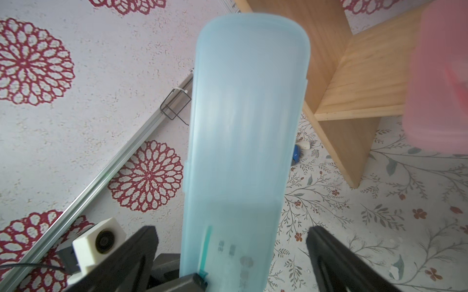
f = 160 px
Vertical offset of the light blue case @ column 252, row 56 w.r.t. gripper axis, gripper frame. up: 3.4 inches
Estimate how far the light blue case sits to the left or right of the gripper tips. right: 0.5 inches
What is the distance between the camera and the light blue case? 4.1 inches
